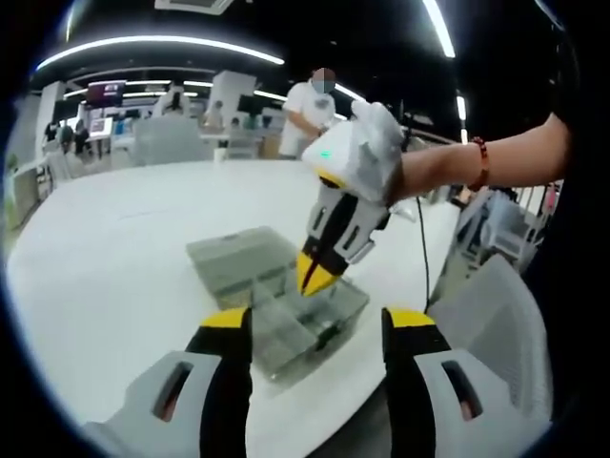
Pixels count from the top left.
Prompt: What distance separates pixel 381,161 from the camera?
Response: 0.145 m

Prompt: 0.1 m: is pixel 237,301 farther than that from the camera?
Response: Yes

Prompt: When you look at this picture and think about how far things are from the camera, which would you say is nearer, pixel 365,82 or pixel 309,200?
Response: Pixel 309,200

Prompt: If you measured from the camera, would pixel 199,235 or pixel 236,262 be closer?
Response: Pixel 236,262

